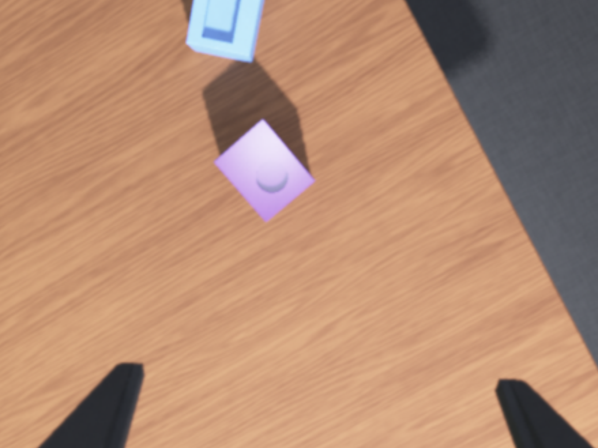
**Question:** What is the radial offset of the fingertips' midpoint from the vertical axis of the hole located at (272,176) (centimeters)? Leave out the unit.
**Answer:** 2

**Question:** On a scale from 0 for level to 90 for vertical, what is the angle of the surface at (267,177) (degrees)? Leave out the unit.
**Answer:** 0

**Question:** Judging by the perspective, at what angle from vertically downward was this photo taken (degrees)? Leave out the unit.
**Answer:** 10

